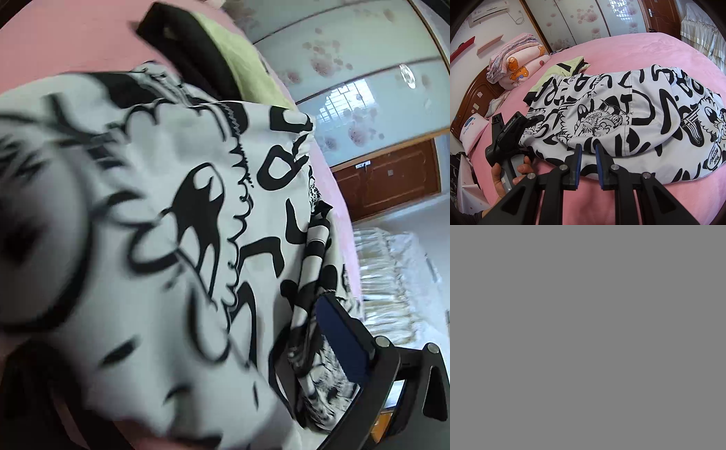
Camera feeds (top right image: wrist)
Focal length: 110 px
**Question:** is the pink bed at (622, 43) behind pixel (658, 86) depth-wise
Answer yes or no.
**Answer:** Yes.

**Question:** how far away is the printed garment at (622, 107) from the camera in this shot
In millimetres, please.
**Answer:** Roughly 200 millimetres from the viewpoint.

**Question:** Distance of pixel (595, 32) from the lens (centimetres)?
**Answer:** The camera is 142.0 centimetres from pixel (595, 32).

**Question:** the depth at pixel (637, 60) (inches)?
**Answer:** I'd say 14.3 inches.

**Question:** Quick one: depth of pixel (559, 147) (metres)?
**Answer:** The camera is 0.195 metres from pixel (559, 147).

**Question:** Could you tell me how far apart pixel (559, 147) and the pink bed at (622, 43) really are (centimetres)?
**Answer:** roughly 83.5 centimetres

